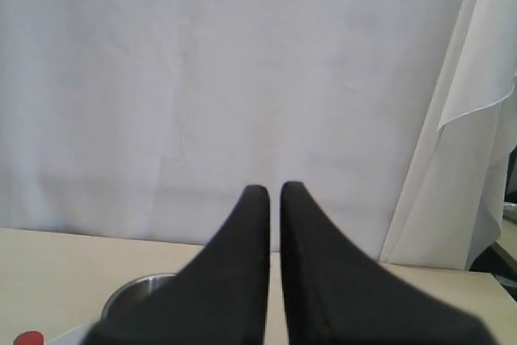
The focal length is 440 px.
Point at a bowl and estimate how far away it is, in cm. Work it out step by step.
Pixel: (137, 289)
Edge pixels: (103, 309), (164, 273)
Size in the image = √((164 - 103)² + (309 - 273)²) = 71 px
Actual size ≈ 11.3 cm
Distance from the camera = focal length × actual size / size in the image = 440 × 11.3 / 71 = 70.0 cm
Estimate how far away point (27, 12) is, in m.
0.766
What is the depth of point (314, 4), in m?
0.776
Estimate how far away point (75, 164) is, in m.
0.845
